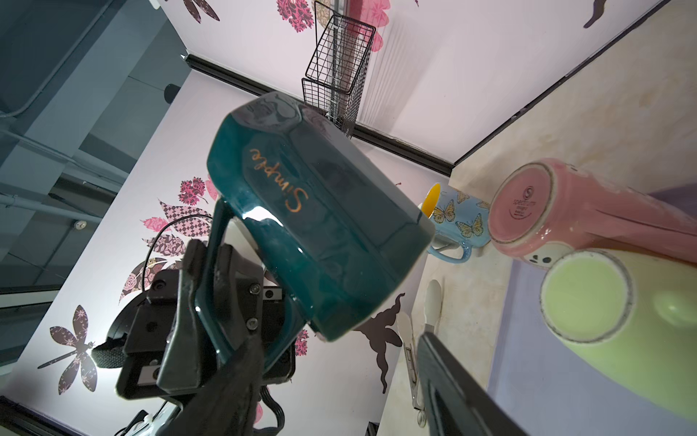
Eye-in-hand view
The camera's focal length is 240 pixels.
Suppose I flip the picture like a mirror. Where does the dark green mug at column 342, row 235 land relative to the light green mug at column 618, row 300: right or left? right
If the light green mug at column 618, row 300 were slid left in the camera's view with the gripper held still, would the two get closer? yes
